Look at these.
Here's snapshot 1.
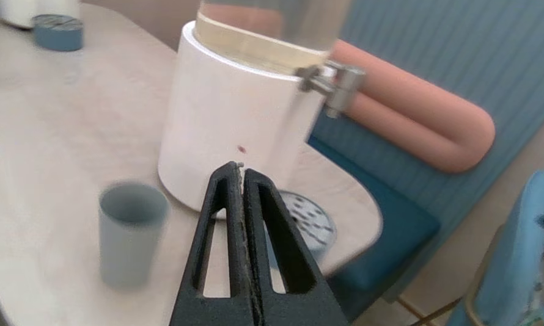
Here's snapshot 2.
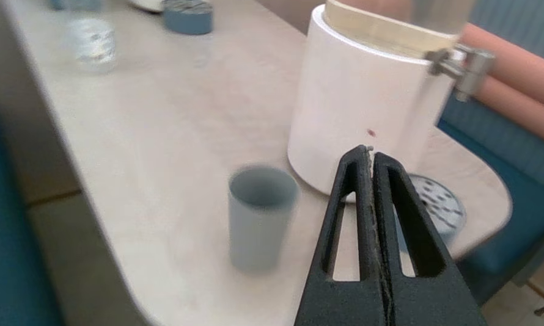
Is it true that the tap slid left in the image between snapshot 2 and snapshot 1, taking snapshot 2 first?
yes
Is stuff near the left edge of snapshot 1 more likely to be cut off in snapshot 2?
no
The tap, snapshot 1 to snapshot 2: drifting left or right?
right
